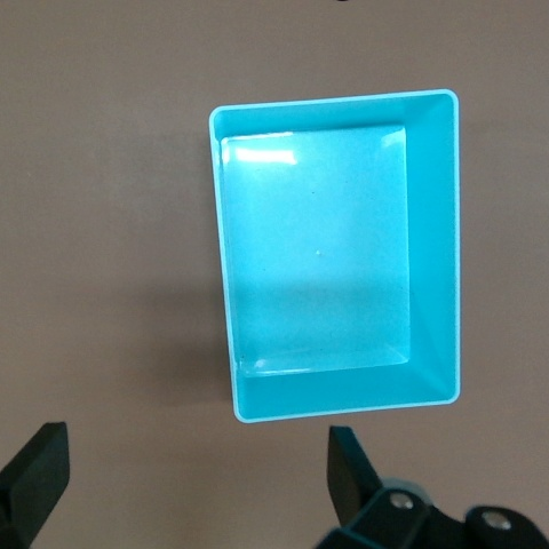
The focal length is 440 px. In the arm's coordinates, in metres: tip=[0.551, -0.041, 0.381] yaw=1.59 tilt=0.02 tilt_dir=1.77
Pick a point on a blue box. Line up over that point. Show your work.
Blue box: pixel (339, 189)
Spot straight below the gripper: (214, 290)
Offset right in the image: about 0.151 m
Offset up in the image: about 0.120 m
Image right, in the arm's axes = (cos(yaw), sin(yaw)) = (cos(1.59), sin(1.59)) = (-0.019, 1.000)
Image up, in the arm's axes = (-sin(yaw), cos(yaw)) = (-1.000, -0.019)
Move = offset right * image right + offset up * image up = 0.151 * (-0.019, 1.000) + 0.120 * (-1.000, -0.019) = (-0.123, 0.149) m
Target = tip + move = (0.551, -0.041) + (-0.123, 0.149) = (0.428, 0.108) m
Length of the move = sqrt((-0.123)^2 + 0.149^2) = 0.193 m
Already lined up (within 0.02 m)? 0.193 >= 0.02, so no
